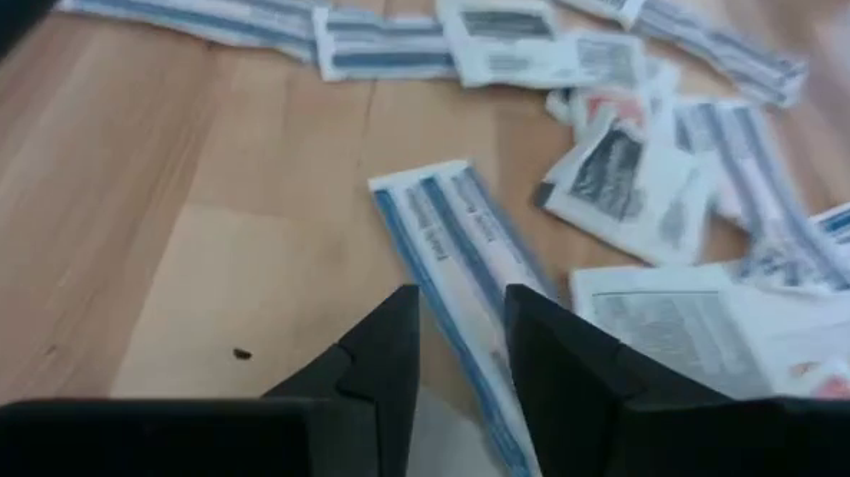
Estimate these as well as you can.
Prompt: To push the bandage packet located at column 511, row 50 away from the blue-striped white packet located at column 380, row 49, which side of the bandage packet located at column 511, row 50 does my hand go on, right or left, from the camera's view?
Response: left

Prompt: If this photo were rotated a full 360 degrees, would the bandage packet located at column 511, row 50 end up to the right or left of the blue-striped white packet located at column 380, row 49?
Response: right

